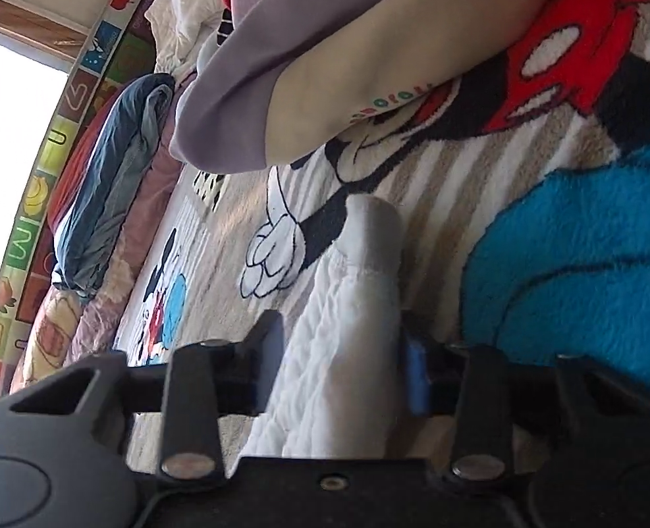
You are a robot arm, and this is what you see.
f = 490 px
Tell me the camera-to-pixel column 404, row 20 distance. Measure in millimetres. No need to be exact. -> 172
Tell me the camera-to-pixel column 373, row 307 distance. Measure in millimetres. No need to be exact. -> 140
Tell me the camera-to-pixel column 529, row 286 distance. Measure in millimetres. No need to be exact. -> 125
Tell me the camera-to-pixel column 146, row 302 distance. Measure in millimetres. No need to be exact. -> 777
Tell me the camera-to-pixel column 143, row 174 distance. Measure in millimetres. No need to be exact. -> 1075
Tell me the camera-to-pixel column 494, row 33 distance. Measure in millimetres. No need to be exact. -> 164
